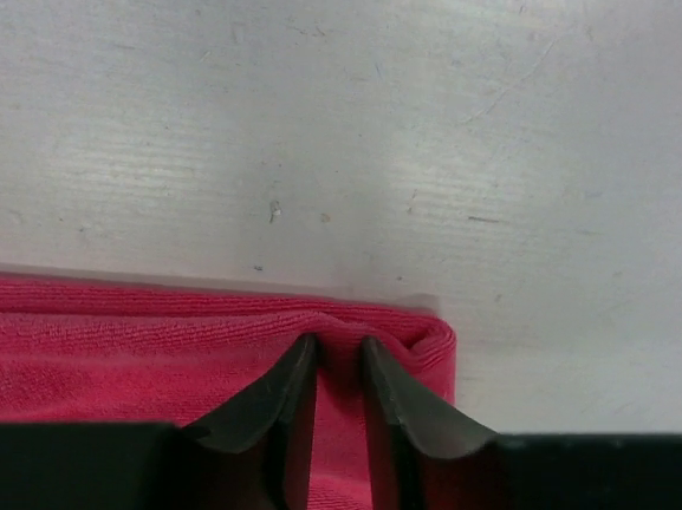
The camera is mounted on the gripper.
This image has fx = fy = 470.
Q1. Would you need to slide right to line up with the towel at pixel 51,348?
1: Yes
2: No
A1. 2

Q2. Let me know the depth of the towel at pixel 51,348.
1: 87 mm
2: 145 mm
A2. 2

